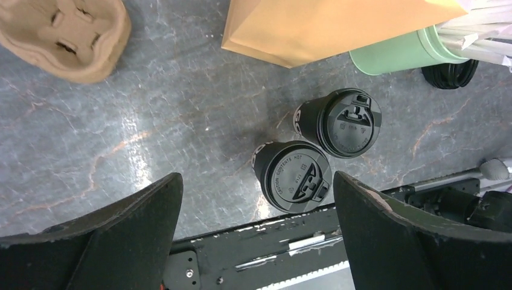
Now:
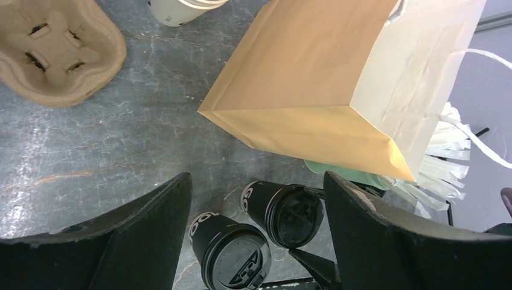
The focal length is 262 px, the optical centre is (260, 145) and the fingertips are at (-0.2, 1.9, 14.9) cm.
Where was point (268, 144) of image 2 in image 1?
[297, 53]
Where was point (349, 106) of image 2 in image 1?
out of view
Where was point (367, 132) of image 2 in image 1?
out of view
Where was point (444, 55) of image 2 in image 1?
out of view
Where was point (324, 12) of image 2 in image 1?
out of view
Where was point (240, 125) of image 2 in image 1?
[260, 43]
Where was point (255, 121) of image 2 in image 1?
[268, 28]
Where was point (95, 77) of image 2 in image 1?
[108, 40]
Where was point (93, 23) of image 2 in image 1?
out of view
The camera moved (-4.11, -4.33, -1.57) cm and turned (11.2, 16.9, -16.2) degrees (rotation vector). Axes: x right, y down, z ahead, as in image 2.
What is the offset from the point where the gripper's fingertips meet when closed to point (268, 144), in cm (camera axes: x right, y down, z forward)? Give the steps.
Match in image 1: (297, 53)
Lens distortion: small
Without the rotation = (297, 53) rotated by (-11.2, -16.9, 16.2) degrees = (236, 110)
Shift in y = 110 − 144 = -34 px
Pixels from centre = 110 − 145 = -35 px
Depth = (focal length × move down − pixels from centre × move ahead) ÷ shift = (262 × (-4.33) − (-35) × (-1.57)) ÷ (-34) = (-1134.46 − 54.95) ÷ (-34) = -1189.41 ÷ (-34) = 35.0 cm
Right of the camera = (x − centre x) × depth ÷ focal length = (268 − 260) × 35.0 ÷ 262 = 1.1 cm
Down from the camera = (y − centre y) × depth ÷ focal length = (144 − 145) × 35.0 ÷ 262 = -0.1 cm
Offset = (right, down, depth) − fingertips = (1.1, -0.1, 35.0) − (-0.2, 1.9, 14.9) = (1.3, -2.0, 20.1) cm
Is that point where the fingertips would close? no
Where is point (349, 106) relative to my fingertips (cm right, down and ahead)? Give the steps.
Match in image 1: out of view, so can't triangulate
Estimated depth ≈ 16.2 cm
Right of the camera = (x − centre x) × depth ÷ focal length = (349 − 260) × 16.2 ÷ 262 = 5.5 cm
Down from the camera = (y − centre y) × depth ÷ focal length = (106 − 145) × 16.2 ÷ 262 = -2.4 cm
Offset = (right, down, depth) − fingertips = (5.5, -2.4, 16.2) − (-0.2, 1.9, 14.9) = (5.7, -4.3, 1.3) cm
Is that point where the fingertips would close? no
